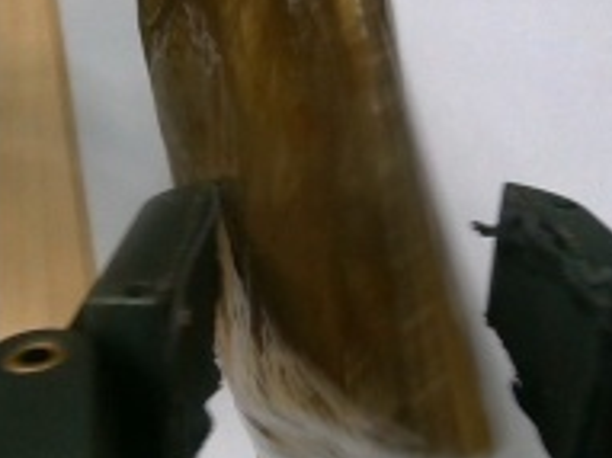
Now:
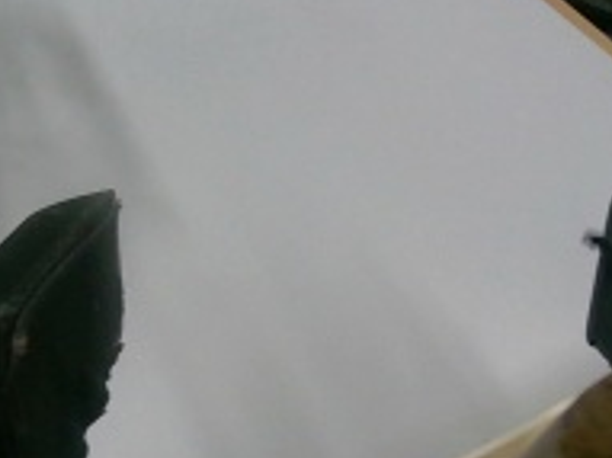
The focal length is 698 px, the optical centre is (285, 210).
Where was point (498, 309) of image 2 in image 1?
out of view
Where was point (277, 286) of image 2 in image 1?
hidden
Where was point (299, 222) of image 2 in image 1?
hidden
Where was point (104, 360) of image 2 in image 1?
on the gripper
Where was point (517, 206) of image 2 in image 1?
out of view
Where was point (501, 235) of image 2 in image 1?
out of view
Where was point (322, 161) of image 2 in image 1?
out of view
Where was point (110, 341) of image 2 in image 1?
on the gripper
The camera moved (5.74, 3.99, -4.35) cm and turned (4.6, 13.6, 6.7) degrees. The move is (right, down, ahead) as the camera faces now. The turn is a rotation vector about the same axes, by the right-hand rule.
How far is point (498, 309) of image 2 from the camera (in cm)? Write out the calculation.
In image 1: out of view, so can't triangulate
Estimated depth: about 35.6 cm
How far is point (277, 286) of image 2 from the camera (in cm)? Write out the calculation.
In image 1: hidden, so can't triangulate
Estimated depth: about 35.2 cm
